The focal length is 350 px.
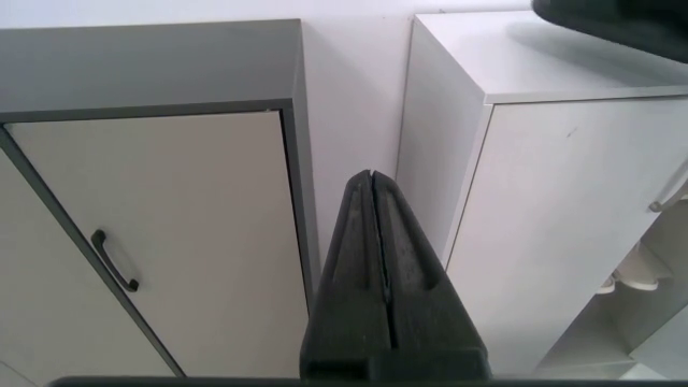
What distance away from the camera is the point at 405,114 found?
573 millimetres

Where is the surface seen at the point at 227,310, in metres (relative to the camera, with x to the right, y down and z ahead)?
(-0.159, 0.151, 0.480)

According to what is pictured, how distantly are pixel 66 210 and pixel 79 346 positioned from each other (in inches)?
11.41

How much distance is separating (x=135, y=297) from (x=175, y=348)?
0.141 meters

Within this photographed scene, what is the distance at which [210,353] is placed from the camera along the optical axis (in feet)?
1.825

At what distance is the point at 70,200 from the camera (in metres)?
0.336

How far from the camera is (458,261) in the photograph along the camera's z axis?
438 mm

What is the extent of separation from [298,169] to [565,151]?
0.848 ft

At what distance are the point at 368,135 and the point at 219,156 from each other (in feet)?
1.149

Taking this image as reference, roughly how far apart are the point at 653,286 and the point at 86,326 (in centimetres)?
88.8

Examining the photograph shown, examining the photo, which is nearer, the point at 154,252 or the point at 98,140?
the point at 98,140

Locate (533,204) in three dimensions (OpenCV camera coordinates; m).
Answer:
(0.208, 0.005, 0.380)

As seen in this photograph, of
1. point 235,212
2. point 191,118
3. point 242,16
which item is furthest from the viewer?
point 242,16

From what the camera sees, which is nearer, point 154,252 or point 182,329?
point 154,252

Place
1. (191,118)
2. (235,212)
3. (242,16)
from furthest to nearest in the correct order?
(242,16) > (235,212) > (191,118)

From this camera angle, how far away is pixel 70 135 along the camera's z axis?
0.293m

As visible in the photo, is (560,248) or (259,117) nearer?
(259,117)

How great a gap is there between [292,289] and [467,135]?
0.939 ft

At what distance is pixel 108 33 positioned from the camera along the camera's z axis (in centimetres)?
43.6

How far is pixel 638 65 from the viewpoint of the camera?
332 millimetres

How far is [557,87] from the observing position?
0.299 meters

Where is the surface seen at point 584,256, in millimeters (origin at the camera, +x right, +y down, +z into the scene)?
(310, 72, 445)

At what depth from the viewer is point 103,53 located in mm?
379
